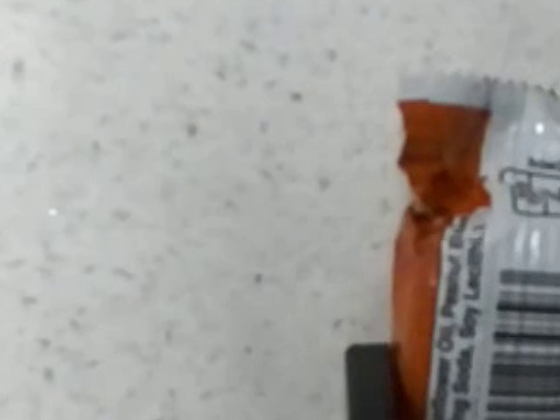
Report the depth value at the surface at (264, 18). Answer in cm. Number only.
=> 15.6
What's the range from the camera to the surface at (552, 253), in cm? Number only.
=> 13.2
So how far away from us is the surface at (385, 204) in this picture, in cm? Number only.
=> 16.3
Looking at this photo, is the surface at (512, 167) or the surface at (452, 10) farther from where the picture was taken?
=> surface at (452, 10)
